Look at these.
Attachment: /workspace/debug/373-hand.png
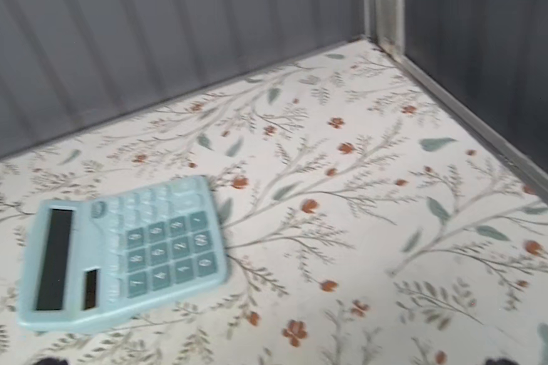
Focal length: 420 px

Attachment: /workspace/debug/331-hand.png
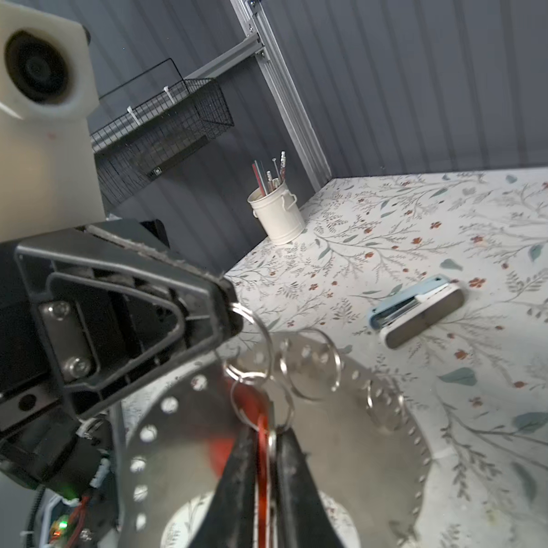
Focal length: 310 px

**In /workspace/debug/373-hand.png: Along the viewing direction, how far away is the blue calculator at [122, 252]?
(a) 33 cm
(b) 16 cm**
a

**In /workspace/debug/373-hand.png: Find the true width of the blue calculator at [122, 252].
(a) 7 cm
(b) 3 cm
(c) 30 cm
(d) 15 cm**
d

